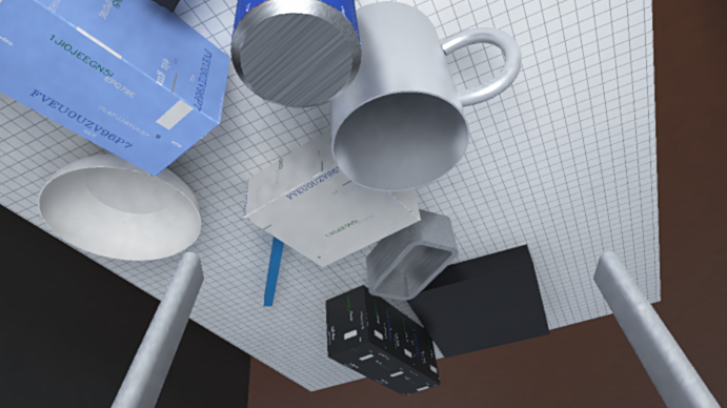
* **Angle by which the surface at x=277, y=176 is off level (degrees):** 90
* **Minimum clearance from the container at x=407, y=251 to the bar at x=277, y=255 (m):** 0.092
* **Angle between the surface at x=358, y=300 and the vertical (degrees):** 0
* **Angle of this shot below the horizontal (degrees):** 40
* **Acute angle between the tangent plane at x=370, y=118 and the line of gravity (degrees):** 1
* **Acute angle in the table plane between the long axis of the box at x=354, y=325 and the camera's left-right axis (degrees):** 57
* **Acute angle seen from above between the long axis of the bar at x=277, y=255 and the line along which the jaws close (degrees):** 78
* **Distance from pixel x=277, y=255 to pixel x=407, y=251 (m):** 0.131
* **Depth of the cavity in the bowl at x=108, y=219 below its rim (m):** 0.034
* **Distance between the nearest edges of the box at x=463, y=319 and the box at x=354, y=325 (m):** 0.006
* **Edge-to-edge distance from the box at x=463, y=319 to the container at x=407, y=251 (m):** 0.015
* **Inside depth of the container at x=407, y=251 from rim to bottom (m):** 0.032
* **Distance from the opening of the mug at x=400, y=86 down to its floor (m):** 0.091
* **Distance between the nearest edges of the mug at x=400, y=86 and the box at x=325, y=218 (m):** 0.024
